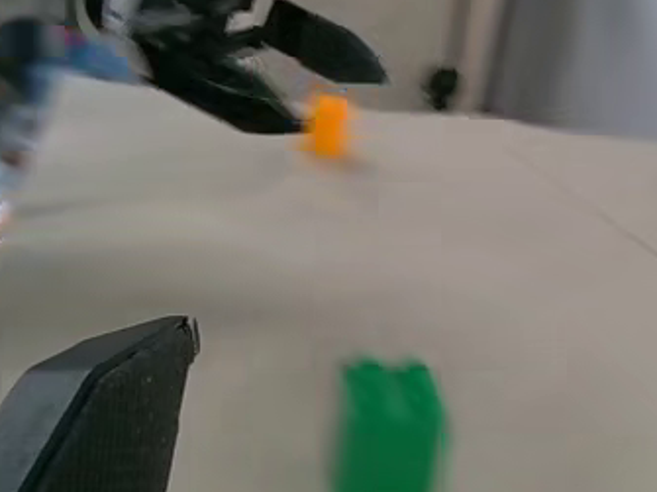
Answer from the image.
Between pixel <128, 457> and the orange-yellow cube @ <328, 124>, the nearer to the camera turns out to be pixel <128, 457>.
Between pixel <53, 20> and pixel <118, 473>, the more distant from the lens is pixel <53, 20>.
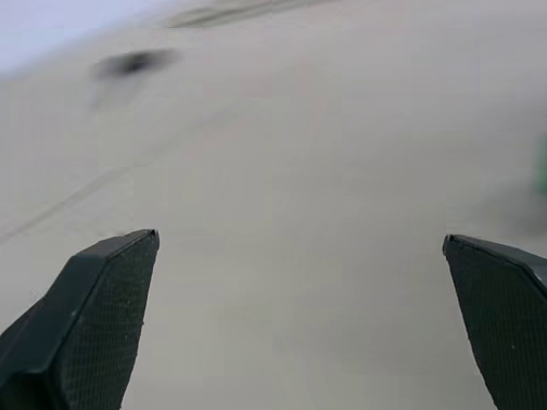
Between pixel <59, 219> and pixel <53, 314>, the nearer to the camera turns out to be pixel <53, 314>.
